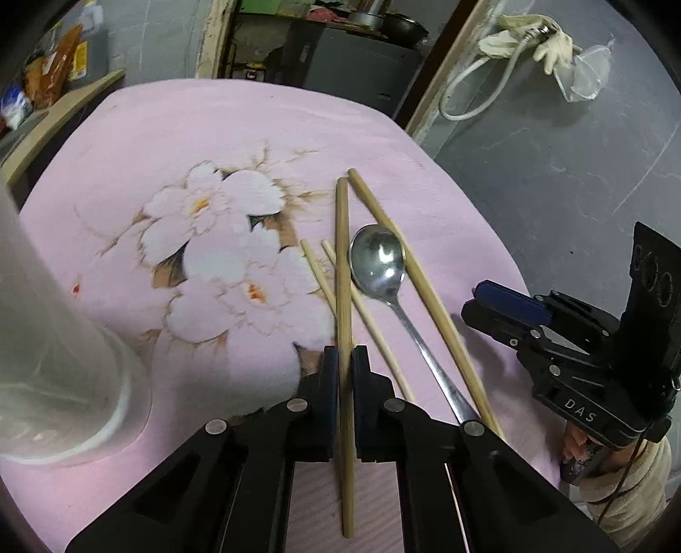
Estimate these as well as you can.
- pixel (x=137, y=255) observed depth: 11.4 cm
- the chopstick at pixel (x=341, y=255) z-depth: 15.8 cm
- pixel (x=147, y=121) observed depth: 17.2 cm
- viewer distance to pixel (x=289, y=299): 13.5 cm
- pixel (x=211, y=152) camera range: 17.5 cm
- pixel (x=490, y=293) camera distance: 16.0 cm
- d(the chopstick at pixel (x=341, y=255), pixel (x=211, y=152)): 14.3 cm
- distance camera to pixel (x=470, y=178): 75.4 cm
